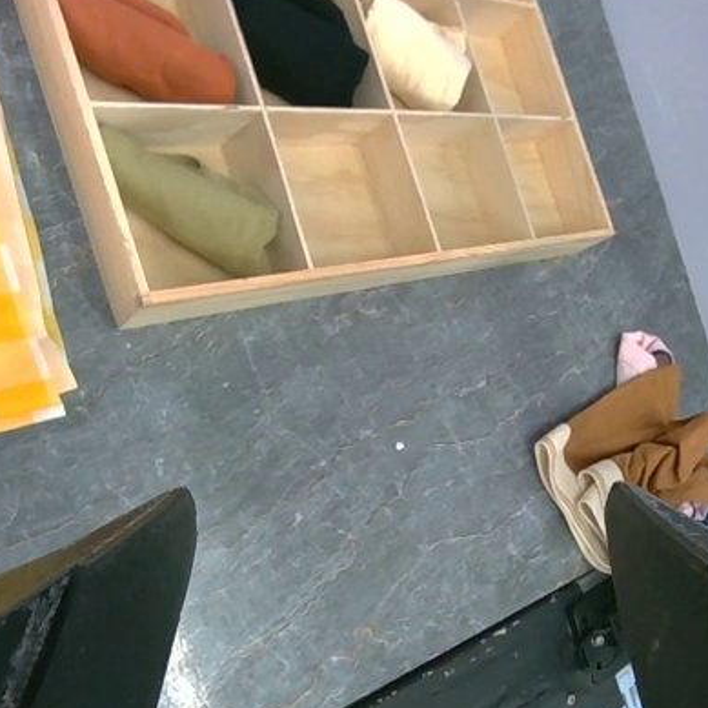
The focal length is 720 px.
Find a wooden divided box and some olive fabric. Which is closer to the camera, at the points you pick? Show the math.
Wooden divided box: pixel (390, 193), depth ≈ 53.6 cm
Olive fabric: pixel (221, 219), depth ≈ 42.3 cm
Compare the depths: 42.3 < 53.6
Closer to the camera: olive fabric
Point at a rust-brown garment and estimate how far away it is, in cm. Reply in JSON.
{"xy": [128, 39], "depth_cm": 40.9}
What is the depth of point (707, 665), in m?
0.100
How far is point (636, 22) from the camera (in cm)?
82.3
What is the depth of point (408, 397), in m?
0.535
